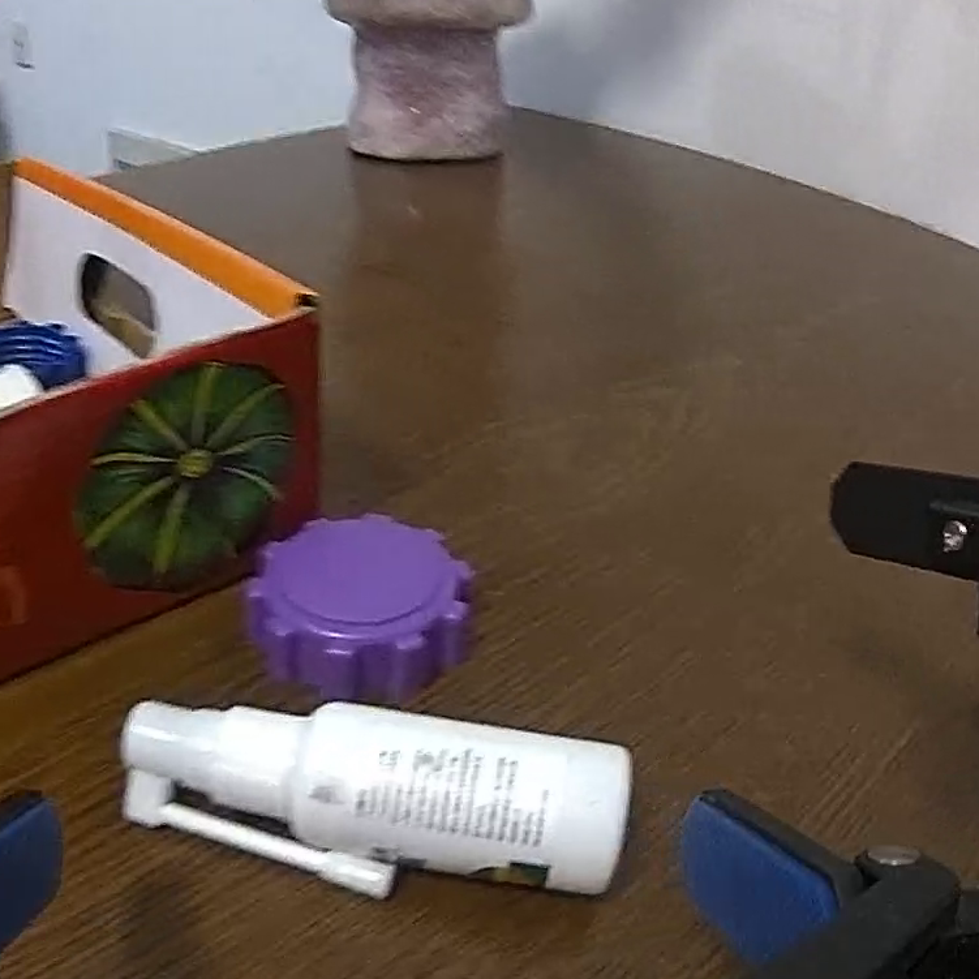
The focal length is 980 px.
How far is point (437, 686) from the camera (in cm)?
22.5
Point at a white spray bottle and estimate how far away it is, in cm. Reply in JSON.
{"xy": [417, 793], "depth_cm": 17.0}
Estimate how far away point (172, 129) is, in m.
1.311
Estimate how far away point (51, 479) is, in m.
0.199
